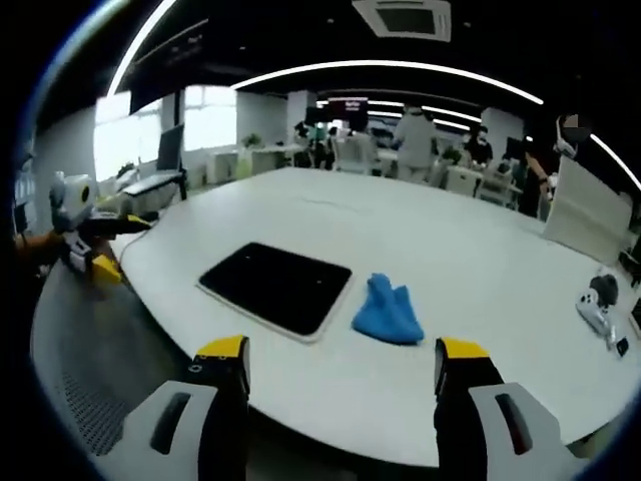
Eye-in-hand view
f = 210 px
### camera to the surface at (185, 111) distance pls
Approx. 334.3 cm

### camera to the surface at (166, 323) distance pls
Approx. 21.9 cm

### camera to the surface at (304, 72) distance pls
Approx. 424.6 cm

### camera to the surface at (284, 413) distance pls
Approx. 15.0 cm

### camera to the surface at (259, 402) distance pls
Approx. 15.6 cm

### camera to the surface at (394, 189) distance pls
Approx. 91.9 cm

